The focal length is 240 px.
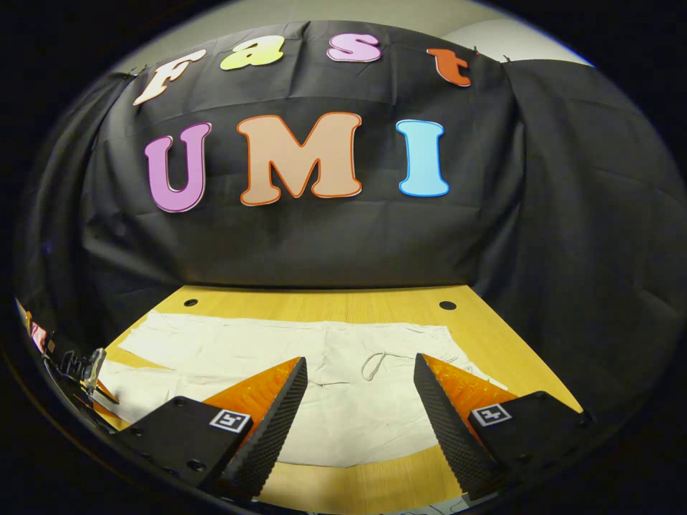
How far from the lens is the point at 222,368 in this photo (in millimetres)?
364

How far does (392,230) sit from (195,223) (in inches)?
24.05

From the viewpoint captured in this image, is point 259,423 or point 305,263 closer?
point 259,423

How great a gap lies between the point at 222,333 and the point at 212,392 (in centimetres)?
19.0

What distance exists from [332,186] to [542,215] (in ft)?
2.735

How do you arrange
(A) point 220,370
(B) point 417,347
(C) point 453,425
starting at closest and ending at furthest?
(C) point 453,425, (A) point 220,370, (B) point 417,347

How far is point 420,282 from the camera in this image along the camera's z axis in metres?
0.741

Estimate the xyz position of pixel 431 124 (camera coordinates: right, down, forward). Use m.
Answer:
(0.286, -0.511, 0.620)

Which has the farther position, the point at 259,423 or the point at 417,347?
the point at 417,347

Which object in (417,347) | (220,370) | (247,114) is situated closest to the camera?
(220,370)

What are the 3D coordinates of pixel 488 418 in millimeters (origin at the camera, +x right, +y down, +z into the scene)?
(57, 73, 56)

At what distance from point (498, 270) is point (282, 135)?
3.156ft

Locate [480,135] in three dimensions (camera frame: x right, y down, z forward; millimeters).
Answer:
(510, -535, 651)

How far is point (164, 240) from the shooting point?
599 mm

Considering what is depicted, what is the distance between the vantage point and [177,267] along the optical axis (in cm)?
64.9

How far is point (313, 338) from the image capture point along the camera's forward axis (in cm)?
48.9

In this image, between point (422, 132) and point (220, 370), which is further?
point (422, 132)

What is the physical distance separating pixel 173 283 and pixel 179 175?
42.9cm

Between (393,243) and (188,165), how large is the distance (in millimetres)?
696

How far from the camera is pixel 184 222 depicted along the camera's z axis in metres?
0.596

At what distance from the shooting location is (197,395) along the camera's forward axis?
282mm

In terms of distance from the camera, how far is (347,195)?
65.8cm

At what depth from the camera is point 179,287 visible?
700 millimetres
